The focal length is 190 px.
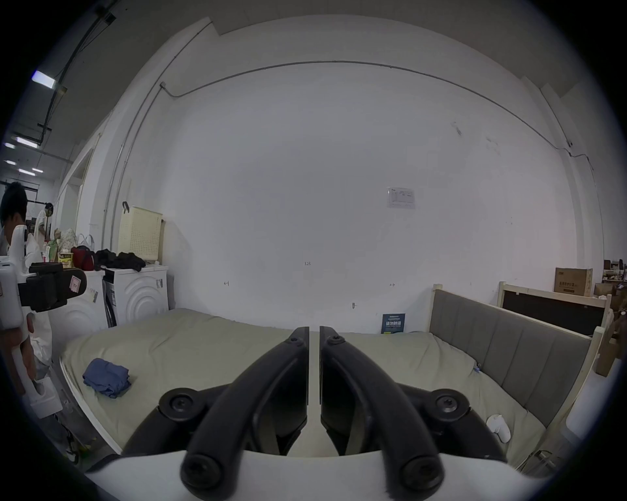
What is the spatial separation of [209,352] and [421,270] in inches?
57.20

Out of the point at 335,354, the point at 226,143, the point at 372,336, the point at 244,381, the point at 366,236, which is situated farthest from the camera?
the point at 226,143

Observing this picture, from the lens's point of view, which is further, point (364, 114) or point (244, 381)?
point (364, 114)

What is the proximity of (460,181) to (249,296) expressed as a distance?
200.6 cm

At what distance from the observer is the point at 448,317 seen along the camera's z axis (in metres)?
0.888

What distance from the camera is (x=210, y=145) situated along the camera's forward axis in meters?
1.464

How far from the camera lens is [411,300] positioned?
1.221 m

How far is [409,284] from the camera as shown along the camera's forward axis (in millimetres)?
1229

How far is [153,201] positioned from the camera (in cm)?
152.8

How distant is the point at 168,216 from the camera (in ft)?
4.863

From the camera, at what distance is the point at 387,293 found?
1.247 metres

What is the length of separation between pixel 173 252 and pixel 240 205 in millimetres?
848

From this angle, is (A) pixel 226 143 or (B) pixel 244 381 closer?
(B) pixel 244 381

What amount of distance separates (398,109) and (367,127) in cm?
43.4

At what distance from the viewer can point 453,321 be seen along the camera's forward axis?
0.827m

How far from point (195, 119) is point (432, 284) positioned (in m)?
2.915

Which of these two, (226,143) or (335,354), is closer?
(335,354)

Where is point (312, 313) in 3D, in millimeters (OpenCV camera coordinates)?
(-12, 454, 1292)

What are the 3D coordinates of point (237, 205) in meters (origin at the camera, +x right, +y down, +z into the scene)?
(-0.615, -0.363, 1.394)

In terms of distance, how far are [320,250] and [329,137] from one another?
93.0 cm

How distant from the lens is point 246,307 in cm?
134.5

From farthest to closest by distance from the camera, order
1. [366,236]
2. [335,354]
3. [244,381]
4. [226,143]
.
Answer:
[226,143]
[366,236]
[335,354]
[244,381]

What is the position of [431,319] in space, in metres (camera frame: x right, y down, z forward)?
(0.835, 0.488, 1.082)
